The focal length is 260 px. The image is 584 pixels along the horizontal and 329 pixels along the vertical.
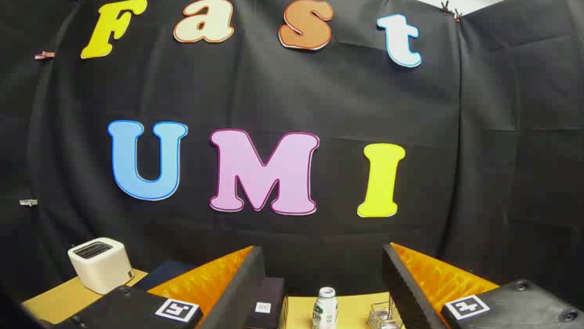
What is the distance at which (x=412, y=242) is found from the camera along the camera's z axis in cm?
89.5

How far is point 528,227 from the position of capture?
22.42 inches

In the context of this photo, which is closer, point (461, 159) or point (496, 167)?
point (496, 167)

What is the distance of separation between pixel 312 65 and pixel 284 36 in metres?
0.169

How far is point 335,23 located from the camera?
2.729 ft

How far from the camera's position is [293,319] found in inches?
25.52

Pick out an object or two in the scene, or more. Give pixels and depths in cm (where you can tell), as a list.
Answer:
- black cloth wall [523, 161]: 62.7 cm
- small white bottle [325, 311]: 49.8 cm
- white toaster [100, 265]
- small wire basket [384, 319]

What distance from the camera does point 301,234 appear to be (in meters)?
0.865

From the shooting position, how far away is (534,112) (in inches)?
22.78

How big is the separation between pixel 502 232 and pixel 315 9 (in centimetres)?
121.8

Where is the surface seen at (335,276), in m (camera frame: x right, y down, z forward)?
(0.148, 0.490, 0.877)

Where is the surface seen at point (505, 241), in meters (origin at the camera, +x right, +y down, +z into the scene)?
(0.750, 0.354, 0.651)

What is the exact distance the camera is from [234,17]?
800mm

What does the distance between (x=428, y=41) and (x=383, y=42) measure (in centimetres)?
23.1

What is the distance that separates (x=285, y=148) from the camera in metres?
0.844

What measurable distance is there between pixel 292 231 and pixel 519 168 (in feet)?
2.796
